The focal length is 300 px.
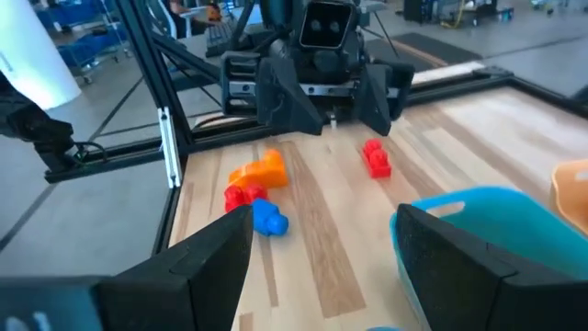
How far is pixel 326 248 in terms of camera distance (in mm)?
373

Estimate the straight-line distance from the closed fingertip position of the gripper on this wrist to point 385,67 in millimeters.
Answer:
211

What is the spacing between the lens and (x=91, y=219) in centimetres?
184.3

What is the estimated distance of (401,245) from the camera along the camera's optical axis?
0.325 ft

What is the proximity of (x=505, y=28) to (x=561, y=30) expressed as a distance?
1.882 ft

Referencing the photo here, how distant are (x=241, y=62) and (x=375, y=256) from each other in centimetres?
26.1

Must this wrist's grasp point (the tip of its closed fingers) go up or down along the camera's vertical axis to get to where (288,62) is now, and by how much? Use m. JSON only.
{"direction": "up", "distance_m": 0.106}

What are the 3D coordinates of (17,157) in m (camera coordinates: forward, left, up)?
(2.708, 2.588, 0.081)

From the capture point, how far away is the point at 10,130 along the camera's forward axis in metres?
0.513

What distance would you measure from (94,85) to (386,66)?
5102 millimetres

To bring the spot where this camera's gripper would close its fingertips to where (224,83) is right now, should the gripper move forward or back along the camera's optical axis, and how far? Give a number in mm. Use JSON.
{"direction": "forward", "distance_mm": 143}

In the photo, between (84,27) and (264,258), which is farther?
(84,27)

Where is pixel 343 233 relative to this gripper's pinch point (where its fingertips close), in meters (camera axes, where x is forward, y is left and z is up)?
(0.279, -0.049, -0.070)

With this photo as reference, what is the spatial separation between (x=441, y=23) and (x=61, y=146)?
503.6cm

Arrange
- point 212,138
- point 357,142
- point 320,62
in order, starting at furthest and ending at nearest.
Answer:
point 212,138 > point 357,142 > point 320,62

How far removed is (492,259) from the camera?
64 millimetres

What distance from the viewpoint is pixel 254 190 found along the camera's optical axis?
1.423 feet

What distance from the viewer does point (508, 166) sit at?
44.7 cm

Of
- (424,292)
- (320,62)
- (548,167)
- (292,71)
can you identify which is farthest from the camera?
(548,167)

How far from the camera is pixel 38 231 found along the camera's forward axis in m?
1.814

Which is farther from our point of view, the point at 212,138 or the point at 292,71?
the point at 212,138

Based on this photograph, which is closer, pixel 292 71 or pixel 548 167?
pixel 292 71

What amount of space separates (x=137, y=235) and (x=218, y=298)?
1.853 m

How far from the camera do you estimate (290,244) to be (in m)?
0.386

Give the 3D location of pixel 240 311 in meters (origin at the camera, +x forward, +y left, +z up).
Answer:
(0.320, 0.063, -0.157)

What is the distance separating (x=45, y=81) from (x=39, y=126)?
390.5 centimetres

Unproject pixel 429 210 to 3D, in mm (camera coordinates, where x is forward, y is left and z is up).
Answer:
(313, -140, -46)
